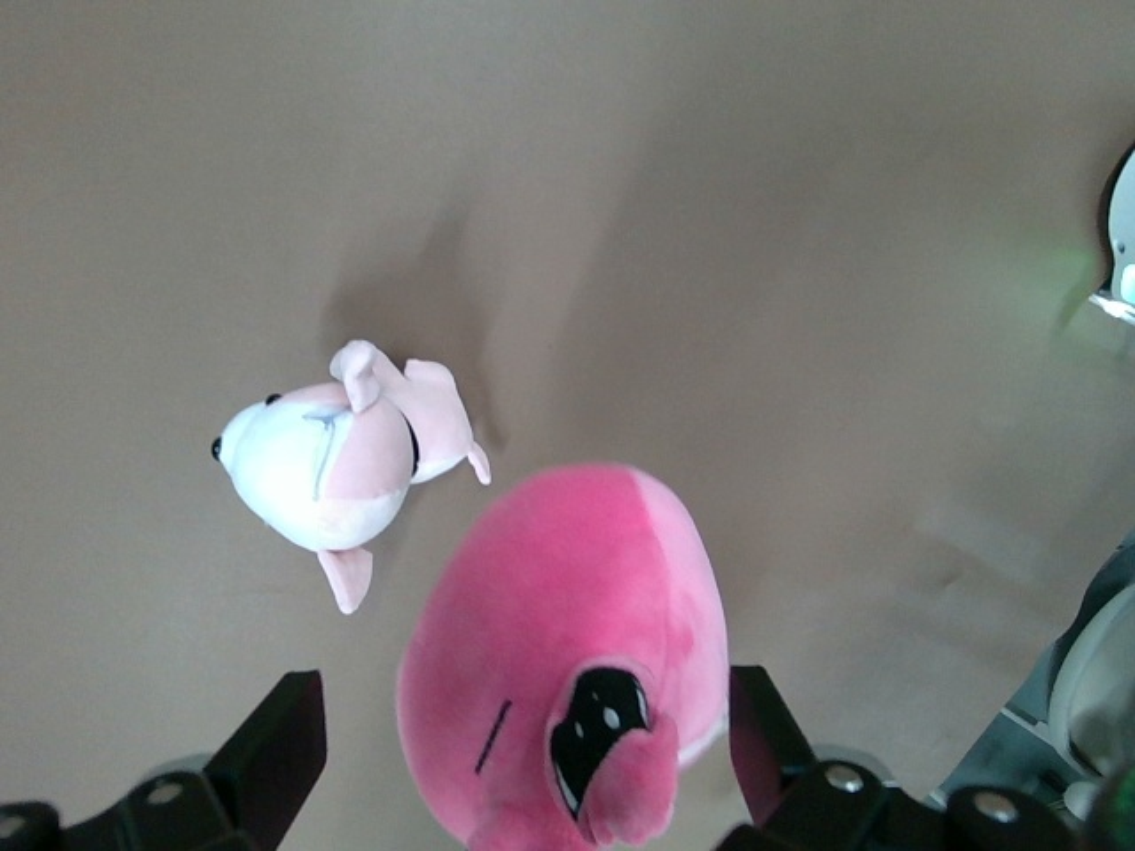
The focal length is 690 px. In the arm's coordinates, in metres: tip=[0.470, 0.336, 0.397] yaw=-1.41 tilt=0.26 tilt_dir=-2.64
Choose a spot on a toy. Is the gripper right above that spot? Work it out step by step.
Toy: at (568, 674)
Where the gripper would land: (507, 326)
Error right in the picture ≈ 0.014 m
Error up in the picture ≈ -0.034 m
Picture right, in the arm's axes = (cos(yaw), sin(yaw)) = (cos(-1.41), sin(-1.41)) = (0.160, -0.987)
Picture up, in the arm's axes = (-sin(yaw), cos(yaw)) = (0.987, 0.160)
Move = error right * picture right + error up * picture up = 0.014 * (0.160, -0.987) + (-0.034) * (0.987, 0.160) = (-0.031, -0.019) m
New position = tip + move = (0.470, 0.336) + (-0.031, -0.019) = (0.439, 0.317) m
Length of the move = sqrt((-0.031)^2 + (-0.019)^2) = 0.036 m
Lined up (within 0.02 m)? 0.036 >= 0.02, so no
